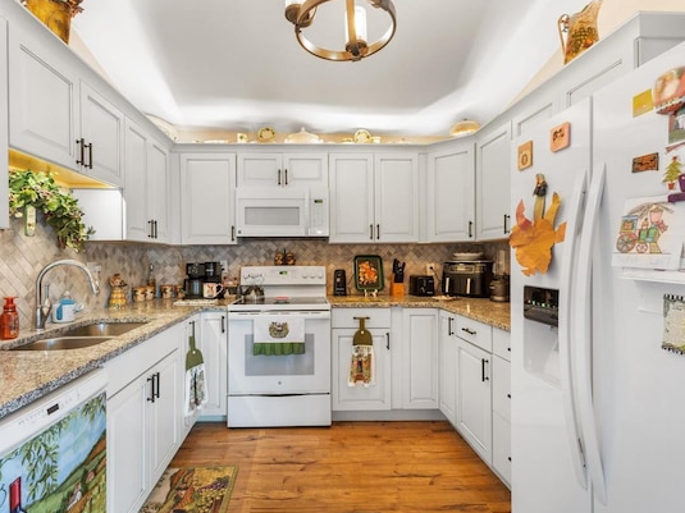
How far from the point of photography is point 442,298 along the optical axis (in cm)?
314

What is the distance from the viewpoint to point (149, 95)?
2855mm

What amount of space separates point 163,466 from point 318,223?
2079 mm

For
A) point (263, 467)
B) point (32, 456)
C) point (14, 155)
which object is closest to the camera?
point (32, 456)

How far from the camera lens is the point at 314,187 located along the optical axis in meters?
3.16

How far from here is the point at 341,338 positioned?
113 inches

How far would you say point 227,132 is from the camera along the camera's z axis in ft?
11.4

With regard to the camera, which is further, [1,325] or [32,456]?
[1,325]

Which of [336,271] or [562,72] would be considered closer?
[562,72]

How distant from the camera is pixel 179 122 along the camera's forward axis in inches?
129

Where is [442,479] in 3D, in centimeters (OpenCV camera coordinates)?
(59, 133, 216)

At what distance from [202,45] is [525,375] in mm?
2653

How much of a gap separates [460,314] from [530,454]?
1.18 m

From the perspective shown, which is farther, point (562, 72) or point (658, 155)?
point (562, 72)

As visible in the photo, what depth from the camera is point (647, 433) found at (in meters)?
0.94

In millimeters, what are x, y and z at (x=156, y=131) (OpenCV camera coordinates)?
(-1458, -982, 2702)

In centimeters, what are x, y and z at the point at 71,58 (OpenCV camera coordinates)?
(-132, -96, 165)

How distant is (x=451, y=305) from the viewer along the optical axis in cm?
278

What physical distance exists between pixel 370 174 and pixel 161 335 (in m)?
2.21

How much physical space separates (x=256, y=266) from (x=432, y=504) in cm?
223

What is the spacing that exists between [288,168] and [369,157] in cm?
74

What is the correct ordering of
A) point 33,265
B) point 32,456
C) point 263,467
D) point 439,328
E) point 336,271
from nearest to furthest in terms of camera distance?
point 32,456 → point 33,265 → point 263,467 → point 439,328 → point 336,271

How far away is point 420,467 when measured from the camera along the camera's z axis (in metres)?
2.27
